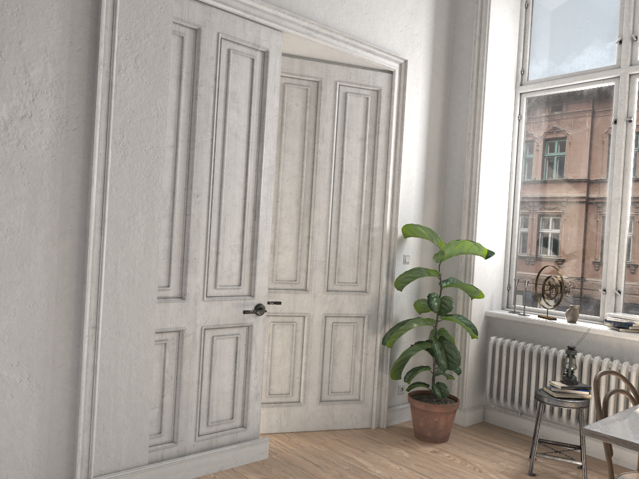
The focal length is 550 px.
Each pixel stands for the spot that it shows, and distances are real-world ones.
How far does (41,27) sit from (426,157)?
9.88ft

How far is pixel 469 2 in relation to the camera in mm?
4684

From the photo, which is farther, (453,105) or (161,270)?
(453,105)

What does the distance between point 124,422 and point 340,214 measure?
6.93 ft

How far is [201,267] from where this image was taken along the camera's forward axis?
131 inches

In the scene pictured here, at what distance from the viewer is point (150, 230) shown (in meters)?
3.08

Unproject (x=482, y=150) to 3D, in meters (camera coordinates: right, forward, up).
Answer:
(1.34, 4.55, 0.77)

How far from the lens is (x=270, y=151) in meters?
3.62

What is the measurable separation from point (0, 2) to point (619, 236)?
4.21 m

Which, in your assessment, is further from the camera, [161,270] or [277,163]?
[277,163]

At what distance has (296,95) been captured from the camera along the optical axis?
13.6ft

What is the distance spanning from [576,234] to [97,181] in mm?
3585

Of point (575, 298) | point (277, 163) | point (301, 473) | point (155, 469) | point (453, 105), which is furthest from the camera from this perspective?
point (453, 105)

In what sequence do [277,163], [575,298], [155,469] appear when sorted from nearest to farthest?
[155,469] → [277,163] → [575,298]

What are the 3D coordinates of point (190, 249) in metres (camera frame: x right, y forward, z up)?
(-0.76, 3.26, -0.03)

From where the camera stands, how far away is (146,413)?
3117mm

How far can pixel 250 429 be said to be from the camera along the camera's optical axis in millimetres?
3620

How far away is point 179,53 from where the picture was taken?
126 inches

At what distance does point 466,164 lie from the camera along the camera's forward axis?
4.60 meters

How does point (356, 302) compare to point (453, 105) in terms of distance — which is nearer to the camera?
point (356, 302)

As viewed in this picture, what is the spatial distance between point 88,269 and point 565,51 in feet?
13.2

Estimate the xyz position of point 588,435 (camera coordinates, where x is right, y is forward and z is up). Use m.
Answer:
(1.07, 2.20, -0.76)

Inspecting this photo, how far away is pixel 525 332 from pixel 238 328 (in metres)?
2.39
